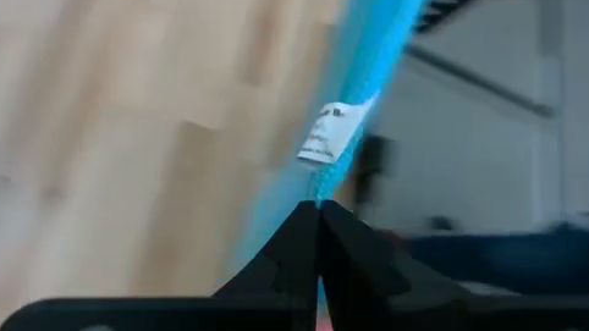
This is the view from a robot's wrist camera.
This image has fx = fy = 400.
Query: Need depth of pixel <493, 209> from the camera. Report lengths in feet. Round it. Digits only.
Result: 6
Query: Find the depth of pixel <515, 137>. Report lengths in feet. Round it. Digits only.
Result: 7
Query: Can you tell if pixel <535, 14> is closer to the camera than pixel <59, 27>? Write 1 for yes and 0 for no.
Result: 0
Query: Need to know the nearer one: pixel <208, 186> or pixel <430, 108>.
Result: pixel <208, 186>
Query: does the camera sit more than 0.8 feet from pixel <116, 189>
Write 1 for yes and 0 for no.
Result: 1
